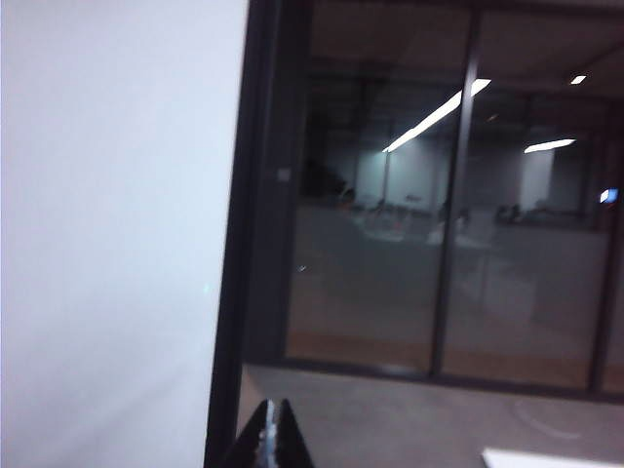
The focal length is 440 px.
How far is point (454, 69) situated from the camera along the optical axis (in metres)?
1.780

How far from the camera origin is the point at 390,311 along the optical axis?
1.871m

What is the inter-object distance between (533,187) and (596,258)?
39.1 centimetres

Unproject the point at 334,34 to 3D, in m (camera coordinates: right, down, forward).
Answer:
(0.069, -0.790, 1.776)

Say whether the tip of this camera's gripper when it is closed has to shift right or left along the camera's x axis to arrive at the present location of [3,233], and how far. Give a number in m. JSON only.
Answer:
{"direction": "left", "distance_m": 0.169}

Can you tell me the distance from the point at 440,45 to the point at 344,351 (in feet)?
4.307

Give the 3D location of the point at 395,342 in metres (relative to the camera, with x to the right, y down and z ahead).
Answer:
(0.331, 0.468, 1.887)

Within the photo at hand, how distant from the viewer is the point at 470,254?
1.828 meters

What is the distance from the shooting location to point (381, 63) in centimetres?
178.7

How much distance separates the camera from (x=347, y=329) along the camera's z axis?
188.4 cm

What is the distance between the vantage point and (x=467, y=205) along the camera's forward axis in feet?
5.941

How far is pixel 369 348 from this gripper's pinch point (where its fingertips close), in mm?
1868

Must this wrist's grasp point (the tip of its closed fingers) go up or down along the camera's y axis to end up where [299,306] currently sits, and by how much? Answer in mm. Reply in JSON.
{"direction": "down", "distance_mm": 276}

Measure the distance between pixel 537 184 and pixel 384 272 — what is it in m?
0.710

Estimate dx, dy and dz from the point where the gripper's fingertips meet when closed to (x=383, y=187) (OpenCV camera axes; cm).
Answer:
(28.1, -22.2, 172.9)

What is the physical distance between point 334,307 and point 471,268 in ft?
1.928

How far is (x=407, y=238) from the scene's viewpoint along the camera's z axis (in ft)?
6.033

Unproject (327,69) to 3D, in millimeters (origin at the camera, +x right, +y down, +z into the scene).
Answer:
(38, -657, 1793)

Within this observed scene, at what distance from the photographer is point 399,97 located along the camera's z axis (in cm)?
179.7

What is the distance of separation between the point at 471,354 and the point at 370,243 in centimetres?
63.2

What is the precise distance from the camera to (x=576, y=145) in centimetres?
178.7

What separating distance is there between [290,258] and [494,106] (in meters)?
1.030
